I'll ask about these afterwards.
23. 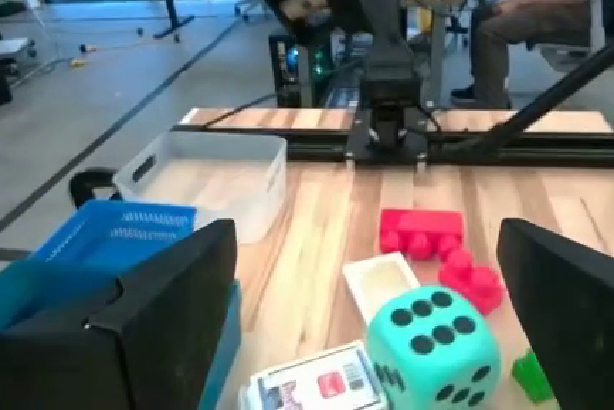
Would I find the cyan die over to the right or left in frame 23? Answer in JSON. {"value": "right"}
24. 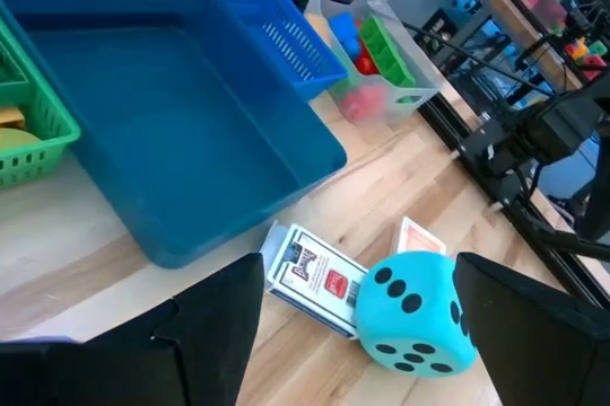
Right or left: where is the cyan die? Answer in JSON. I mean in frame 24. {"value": "right"}
